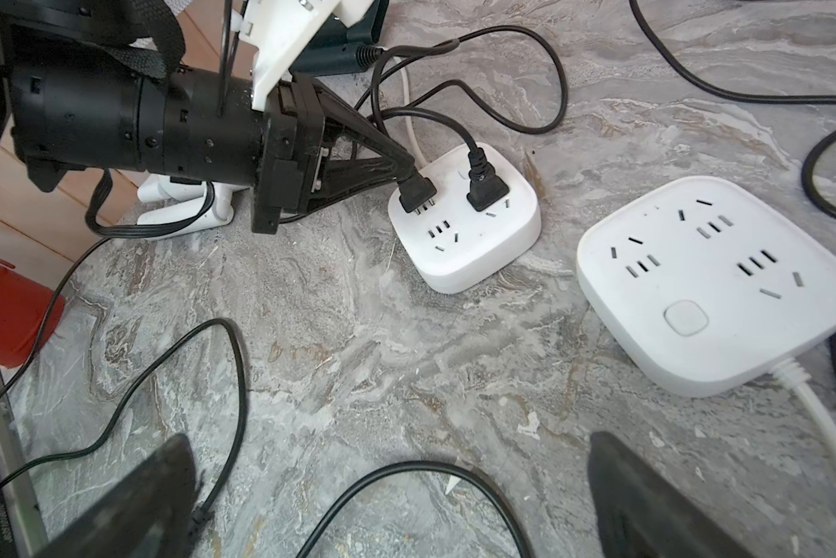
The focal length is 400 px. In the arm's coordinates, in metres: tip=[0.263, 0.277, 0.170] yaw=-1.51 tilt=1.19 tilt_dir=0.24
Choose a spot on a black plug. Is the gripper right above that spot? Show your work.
Black plug: at (415, 195)
Spot straight below the gripper: (515, 523)
Gap right in the picture: about -0.031 m
Gap up in the picture: about 0.185 m
Picture right, in the arm's axes = (cos(yaw), sin(yaw)) = (cos(-1.51), sin(-1.51)) = (0.061, -0.998)
Picture up, in the arm's axes = (-sin(yaw), cos(yaw)) = (0.998, 0.061)
Move = gap right * picture right + gap up * picture up = -0.031 * (0.061, -0.998) + 0.185 * (0.998, 0.061) = (0.183, 0.042) m
Target = tip + move = (0.263, 0.277) + (0.183, 0.042) = (0.446, 0.319) m
Length of the move = sqrt(0.183^2 + 0.042^2) = 0.188 m
Lined up (within 0.02 m)? 0.188 >= 0.02, so no
